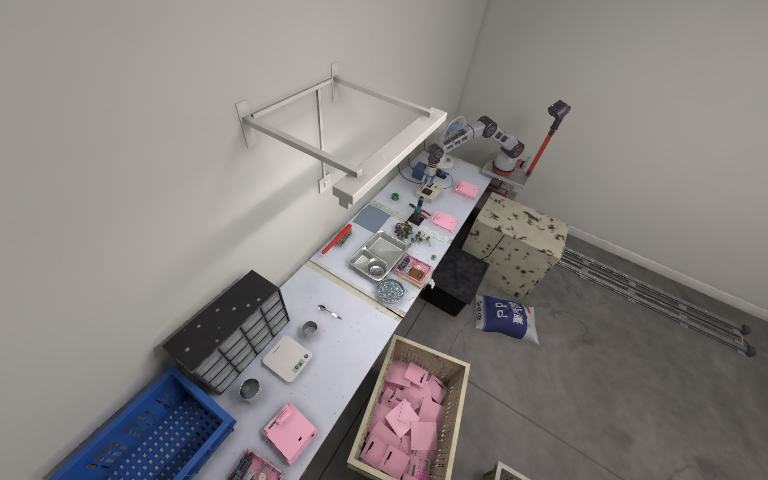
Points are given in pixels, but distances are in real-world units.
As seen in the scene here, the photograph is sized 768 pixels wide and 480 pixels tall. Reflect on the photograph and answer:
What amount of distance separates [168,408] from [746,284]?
4.215 metres

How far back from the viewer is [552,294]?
2616 millimetres

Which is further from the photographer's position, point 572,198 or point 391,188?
point 572,198

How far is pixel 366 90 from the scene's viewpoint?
3.848 feet

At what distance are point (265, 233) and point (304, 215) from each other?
0.824ft

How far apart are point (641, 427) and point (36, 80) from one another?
315.8 centimetres

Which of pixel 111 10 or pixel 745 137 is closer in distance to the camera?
pixel 111 10

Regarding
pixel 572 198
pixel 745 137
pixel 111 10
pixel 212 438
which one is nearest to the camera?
pixel 111 10

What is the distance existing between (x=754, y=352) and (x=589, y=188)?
5.780ft

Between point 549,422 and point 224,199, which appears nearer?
point 224,199

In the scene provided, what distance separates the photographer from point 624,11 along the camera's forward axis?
197.9 cm

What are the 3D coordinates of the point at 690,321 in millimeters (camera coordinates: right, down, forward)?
(2595, 690, 2524)

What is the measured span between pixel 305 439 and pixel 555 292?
2.376 m

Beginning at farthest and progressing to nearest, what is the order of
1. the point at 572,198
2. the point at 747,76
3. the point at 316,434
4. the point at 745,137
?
the point at 572,198 > the point at 745,137 > the point at 747,76 > the point at 316,434

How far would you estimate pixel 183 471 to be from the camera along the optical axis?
0.923 metres

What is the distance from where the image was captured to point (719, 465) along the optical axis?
1884 millimetres

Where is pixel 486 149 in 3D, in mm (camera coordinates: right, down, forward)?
(1054, -931, 3067)

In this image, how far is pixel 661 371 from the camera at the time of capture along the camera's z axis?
88.66 inches

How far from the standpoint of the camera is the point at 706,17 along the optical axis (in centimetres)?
181.6

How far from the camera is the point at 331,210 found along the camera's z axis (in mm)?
1733

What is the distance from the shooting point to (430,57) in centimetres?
191.9

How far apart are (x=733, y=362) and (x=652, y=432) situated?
1106mm

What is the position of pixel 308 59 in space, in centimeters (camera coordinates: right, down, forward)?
(-27.1, -64.8, 106.9)
